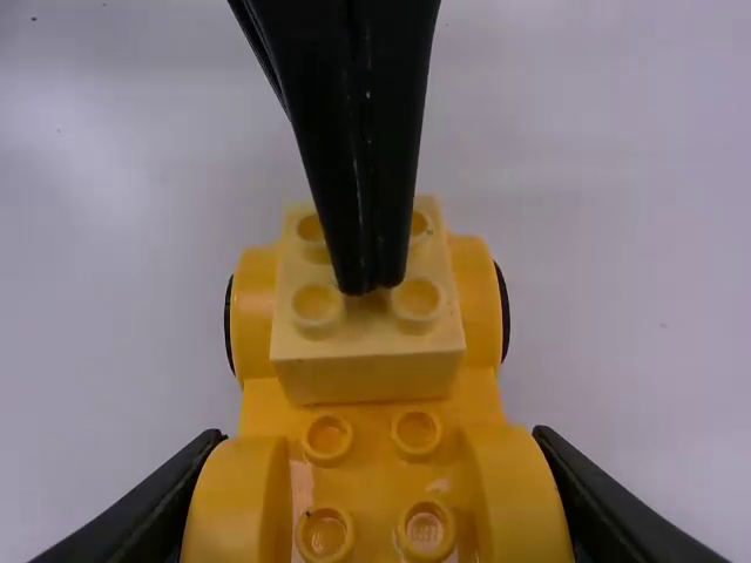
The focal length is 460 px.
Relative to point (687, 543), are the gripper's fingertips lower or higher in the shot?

higher

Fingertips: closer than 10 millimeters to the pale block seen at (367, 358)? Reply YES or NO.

NO

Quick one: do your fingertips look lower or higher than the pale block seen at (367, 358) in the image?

lower

